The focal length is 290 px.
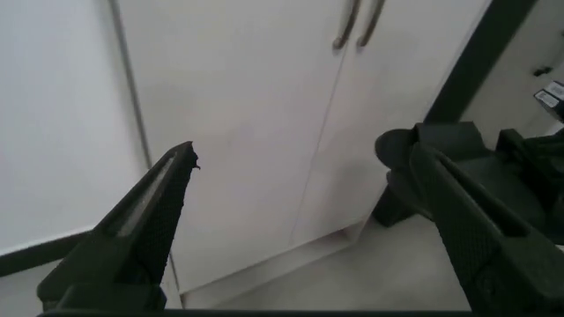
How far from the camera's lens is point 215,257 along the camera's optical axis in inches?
17.33

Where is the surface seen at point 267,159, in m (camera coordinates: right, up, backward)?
(-0.015, 0.003, -0.355)

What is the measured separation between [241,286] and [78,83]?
20.03 inches

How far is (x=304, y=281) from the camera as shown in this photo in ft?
2.353

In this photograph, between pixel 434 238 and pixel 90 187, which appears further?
pixel 434 238

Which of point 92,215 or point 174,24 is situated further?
point 92,215

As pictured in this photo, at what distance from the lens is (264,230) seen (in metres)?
0.470

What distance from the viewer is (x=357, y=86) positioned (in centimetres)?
35.8

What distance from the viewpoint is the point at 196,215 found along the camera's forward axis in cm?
34.9

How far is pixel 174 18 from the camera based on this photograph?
0.200 m

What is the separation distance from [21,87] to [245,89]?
34.0 cm

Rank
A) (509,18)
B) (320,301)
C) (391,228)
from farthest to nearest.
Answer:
(391,228) > (320,301) > (509,18)

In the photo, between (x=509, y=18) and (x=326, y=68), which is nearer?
(x=326, y=68)

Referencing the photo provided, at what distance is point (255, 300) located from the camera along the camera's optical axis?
26.04 inches

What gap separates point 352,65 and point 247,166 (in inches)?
6.71

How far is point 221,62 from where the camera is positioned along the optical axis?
0.791ft

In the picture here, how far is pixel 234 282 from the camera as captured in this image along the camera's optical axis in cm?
66.5

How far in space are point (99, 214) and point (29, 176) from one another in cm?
14.6

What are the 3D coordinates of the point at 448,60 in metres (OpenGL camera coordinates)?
(0.257, 0.156, -0.433)

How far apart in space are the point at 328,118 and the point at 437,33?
192 mm

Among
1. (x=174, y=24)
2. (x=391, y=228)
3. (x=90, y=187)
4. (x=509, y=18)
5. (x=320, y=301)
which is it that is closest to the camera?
(x=174, y=24)

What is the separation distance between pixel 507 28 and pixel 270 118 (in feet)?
1.213

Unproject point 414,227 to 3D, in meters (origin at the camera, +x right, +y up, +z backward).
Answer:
(0.422, -0.204, -0.893)
